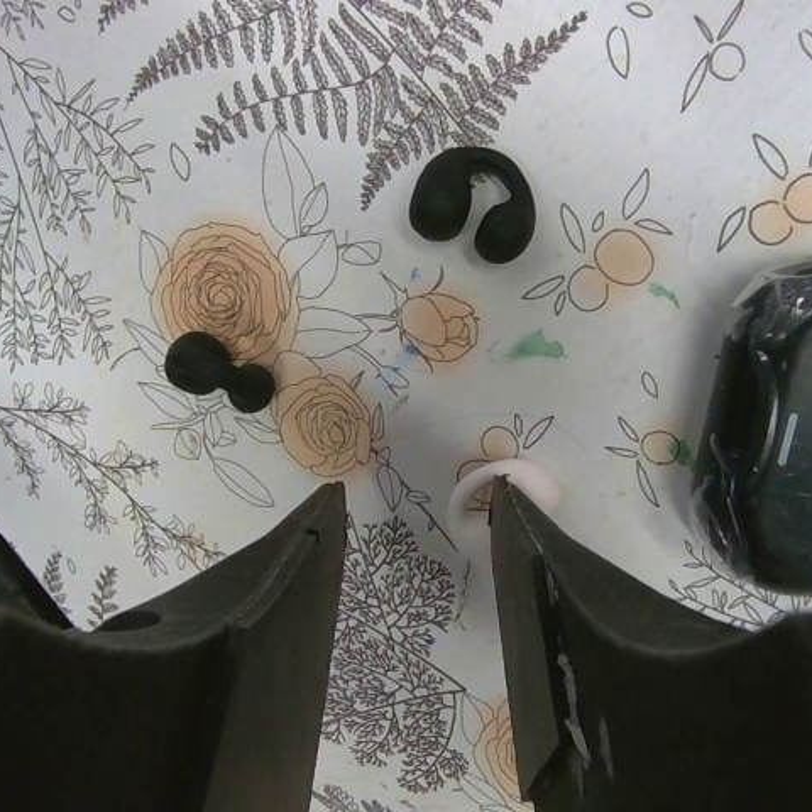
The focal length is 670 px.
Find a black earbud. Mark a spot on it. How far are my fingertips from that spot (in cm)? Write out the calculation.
Where the fingertips would meet: at (417, 499), depth ≈ 14.9 cm
Black earbud: at (440, 210), depth ≈ 13.9 cm
Forward = object depth − fingertip depth = 13.9 − 14.9 = -1.0 cm
Right of the fingertips ≈ 0.5 cm
Down from the fingertips ≈ -6.2 cm
Straight-line distance = √(forward² + right² + down²) = √((-1.0)² + 0.5² + (-6.2)²) = 6.3 cm
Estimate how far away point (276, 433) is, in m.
0.175
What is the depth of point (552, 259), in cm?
14.7
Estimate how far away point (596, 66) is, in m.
0.136
